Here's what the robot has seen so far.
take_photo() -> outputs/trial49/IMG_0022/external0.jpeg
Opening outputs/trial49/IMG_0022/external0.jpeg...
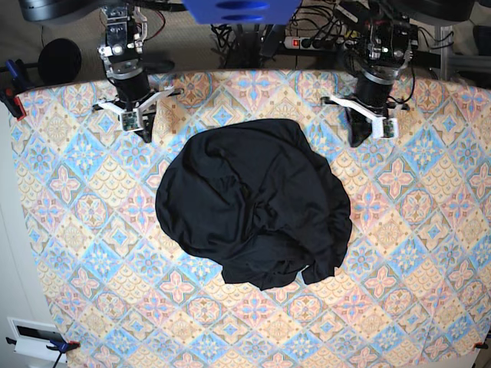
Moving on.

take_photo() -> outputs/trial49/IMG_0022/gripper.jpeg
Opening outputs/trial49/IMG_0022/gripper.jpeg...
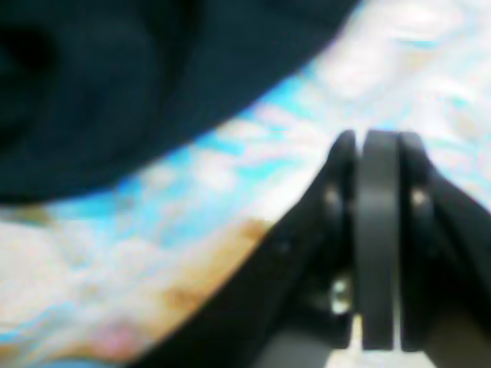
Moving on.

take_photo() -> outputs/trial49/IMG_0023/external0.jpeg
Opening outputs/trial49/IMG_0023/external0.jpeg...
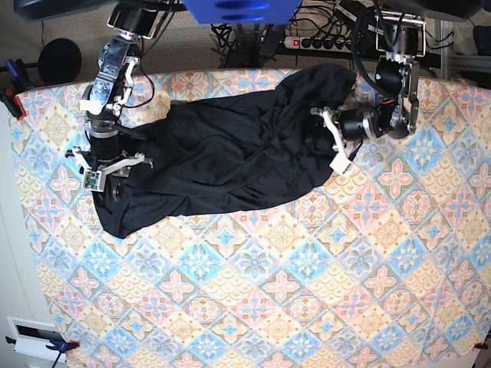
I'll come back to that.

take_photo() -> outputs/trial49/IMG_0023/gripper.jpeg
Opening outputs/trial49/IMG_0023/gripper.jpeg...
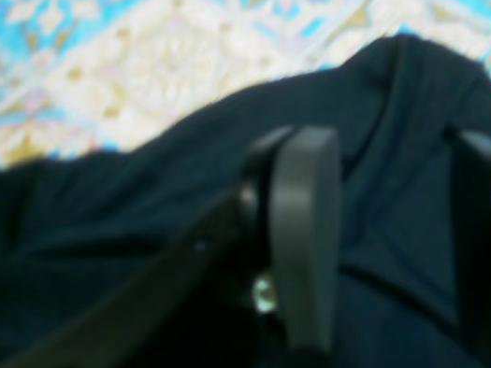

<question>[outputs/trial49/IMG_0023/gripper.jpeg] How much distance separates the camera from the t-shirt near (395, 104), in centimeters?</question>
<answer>Roughly 21.7cm from the viewpoint.</answer>
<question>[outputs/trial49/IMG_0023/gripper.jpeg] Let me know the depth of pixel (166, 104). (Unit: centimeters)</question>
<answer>It's 26.3cm away.</answer>
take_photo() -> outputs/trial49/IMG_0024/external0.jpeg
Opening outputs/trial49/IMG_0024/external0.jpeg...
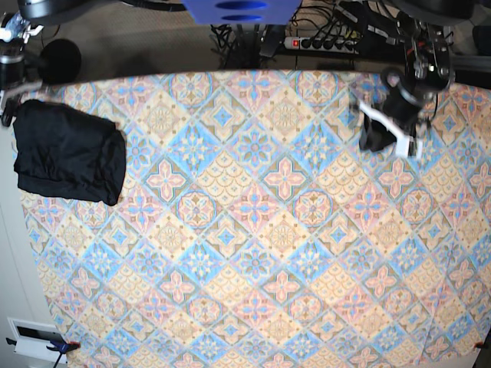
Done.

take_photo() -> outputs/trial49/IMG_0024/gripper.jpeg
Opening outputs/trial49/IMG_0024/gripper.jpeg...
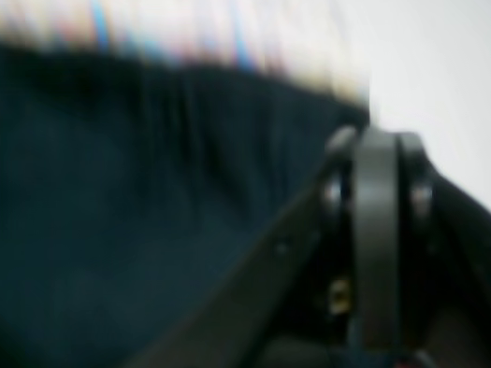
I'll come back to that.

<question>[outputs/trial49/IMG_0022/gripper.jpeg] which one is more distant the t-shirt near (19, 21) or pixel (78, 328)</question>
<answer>The t-shirt near (19, 21) is more distant.</answer>
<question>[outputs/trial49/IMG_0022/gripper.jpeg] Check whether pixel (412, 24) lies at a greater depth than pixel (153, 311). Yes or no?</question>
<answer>yes</answer>
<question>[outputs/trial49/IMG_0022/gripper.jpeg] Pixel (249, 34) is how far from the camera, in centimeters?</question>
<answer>19.1cm.</answer>
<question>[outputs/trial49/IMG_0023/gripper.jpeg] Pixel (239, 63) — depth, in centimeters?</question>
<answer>Close to 27.0cm.</answer>
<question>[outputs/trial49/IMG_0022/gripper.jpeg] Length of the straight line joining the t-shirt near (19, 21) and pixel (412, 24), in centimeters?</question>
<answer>About 14.1cm apart.</answer>
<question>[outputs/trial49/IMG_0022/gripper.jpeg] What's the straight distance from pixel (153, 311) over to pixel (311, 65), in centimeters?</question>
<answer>Best guess: 10.3cm.</answer>
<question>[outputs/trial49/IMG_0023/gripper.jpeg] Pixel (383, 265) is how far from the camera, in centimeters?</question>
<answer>Pixel (383, 265) sits about 19.4cm away.</answer>
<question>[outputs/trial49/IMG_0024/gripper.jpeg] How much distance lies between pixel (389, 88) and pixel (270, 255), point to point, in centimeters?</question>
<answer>It's about 28.3cm.</answer>
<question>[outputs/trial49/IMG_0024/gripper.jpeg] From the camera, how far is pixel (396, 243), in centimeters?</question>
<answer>It's 8.7cm away.</answer>
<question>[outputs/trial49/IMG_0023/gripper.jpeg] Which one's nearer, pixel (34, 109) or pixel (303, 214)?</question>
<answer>Closer: pixel (303, 214)</answer>
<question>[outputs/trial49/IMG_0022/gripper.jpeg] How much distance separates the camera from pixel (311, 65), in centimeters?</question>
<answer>Its depth is about 19.6cm.</answer>
